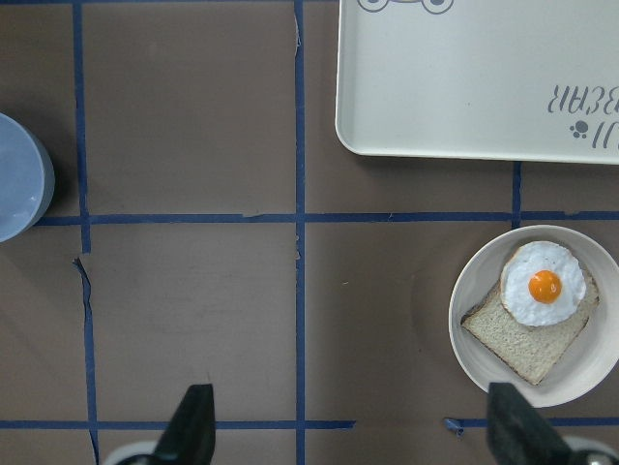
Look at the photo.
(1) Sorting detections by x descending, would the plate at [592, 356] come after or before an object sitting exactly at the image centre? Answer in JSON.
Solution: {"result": "before"}
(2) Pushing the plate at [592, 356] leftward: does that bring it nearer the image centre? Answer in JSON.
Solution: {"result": "yes"}
